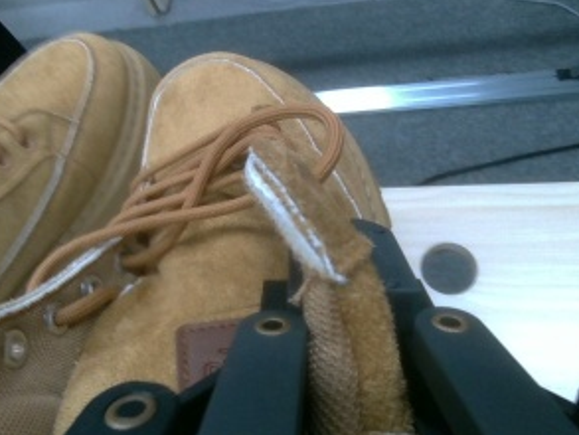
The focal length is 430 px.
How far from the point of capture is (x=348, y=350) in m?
0.075

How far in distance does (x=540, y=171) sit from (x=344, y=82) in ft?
2.036

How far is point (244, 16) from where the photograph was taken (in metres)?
1.577

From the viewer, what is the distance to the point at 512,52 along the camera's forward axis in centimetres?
128.4

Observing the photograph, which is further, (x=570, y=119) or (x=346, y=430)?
(x=570, y=119)

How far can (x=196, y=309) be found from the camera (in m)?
0.127

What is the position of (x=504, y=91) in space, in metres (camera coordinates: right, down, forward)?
(0.621, -0.362, 1.227)

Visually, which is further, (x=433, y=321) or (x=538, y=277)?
(x=538, y=277)

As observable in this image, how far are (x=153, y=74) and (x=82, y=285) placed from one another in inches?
7.40

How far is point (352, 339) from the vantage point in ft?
0.249

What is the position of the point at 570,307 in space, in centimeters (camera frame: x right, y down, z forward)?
(23.5, 7.6, 35.2)

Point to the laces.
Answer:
(206, 186)

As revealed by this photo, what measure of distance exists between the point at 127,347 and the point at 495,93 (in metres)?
1.337

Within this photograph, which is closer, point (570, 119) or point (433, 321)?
point (433, 321)

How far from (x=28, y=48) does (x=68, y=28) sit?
17.6 centimetres

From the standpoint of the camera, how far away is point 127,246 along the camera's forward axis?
0.161 m

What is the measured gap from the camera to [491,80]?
4.114 feet

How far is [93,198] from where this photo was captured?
0.243 m
